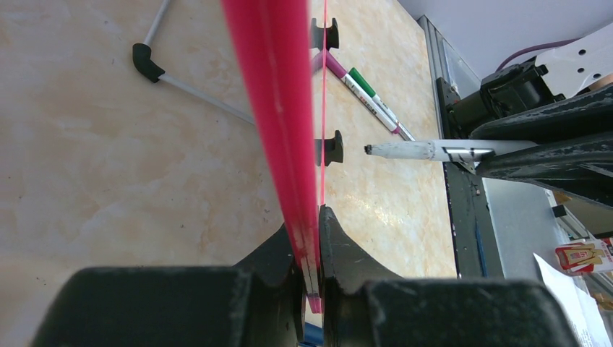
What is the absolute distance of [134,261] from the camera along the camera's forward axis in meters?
0.16

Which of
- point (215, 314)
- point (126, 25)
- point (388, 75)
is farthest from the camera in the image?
point (388, 75)

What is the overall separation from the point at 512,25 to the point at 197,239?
0.83 m

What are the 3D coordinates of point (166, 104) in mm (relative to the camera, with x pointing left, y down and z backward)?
(93, -44, -199)

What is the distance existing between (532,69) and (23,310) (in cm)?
55.2

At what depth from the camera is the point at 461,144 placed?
142mm

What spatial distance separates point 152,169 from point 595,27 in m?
0.95

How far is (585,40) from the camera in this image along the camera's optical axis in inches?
15.22

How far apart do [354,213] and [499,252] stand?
32.9 centimetres

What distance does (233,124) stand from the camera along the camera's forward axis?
22.9 cm

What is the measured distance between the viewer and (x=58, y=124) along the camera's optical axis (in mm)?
155

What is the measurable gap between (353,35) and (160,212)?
36.2 cm

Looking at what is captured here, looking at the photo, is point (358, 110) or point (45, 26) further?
point (358, 110)

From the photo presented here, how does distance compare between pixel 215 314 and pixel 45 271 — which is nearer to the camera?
pixel 215 314

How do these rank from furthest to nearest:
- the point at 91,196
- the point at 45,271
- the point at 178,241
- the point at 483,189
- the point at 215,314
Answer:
the point at 483,189
the point at 178,241
the point at 91,196
the point at 45,271
the point at 215,314

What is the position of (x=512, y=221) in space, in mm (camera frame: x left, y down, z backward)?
(-378, 90, -582)

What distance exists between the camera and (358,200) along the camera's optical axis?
0.30 meters

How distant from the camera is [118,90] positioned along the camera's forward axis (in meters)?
0.18

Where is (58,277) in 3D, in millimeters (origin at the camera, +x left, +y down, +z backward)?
(110, 45, -134)

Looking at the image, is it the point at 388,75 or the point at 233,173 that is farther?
the point at 388,75

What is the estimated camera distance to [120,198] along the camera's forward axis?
0.529 ft

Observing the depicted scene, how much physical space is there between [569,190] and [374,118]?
0.811 feet

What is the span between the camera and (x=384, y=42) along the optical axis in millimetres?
493
